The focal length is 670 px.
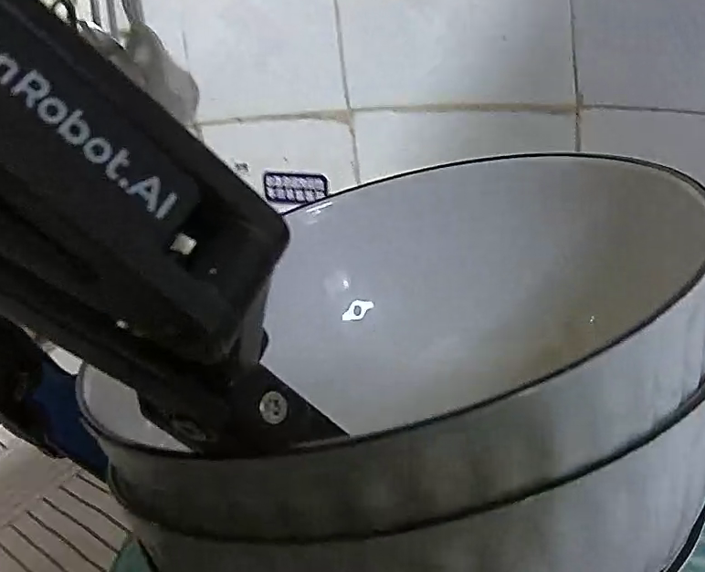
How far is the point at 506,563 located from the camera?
0.241 ft

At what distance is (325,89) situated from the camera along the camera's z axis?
1.468 feet

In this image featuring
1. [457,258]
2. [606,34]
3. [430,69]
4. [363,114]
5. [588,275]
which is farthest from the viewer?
[363,114]

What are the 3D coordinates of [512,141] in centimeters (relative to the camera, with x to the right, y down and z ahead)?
(9.0, -8.5, 37.9)

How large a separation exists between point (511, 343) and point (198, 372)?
0.276ft

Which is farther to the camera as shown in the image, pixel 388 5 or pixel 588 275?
pixel 388 5

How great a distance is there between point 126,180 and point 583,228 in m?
0.101

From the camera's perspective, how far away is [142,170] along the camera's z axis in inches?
2.69

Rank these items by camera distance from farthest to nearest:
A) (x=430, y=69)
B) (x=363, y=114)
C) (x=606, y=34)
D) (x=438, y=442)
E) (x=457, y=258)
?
(x=363, y=114)
(x=430, y=69)
(x=606, y=34)
(x=457, y=258)
(x=438, y=442)

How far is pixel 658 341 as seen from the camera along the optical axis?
72 mm

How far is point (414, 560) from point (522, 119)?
33.4 cm

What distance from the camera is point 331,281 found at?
16.3 cm

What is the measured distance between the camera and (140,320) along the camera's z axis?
7.4 centimetres

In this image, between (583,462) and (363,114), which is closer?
(583,462)

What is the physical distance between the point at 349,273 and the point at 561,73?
0.243 meters

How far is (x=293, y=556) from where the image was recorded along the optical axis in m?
0.079

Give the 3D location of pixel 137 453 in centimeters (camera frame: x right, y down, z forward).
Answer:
(-2.9, 2.1, 8.5)

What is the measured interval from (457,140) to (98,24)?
35.2cm

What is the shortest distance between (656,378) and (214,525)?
0.058 m

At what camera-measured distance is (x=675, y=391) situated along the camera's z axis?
0.251 ft

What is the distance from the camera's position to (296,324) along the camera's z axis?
16.0 cm

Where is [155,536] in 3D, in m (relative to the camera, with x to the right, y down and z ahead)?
(-0.028, 0.033, 0.086)

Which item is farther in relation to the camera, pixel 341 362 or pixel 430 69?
pixel 430 69
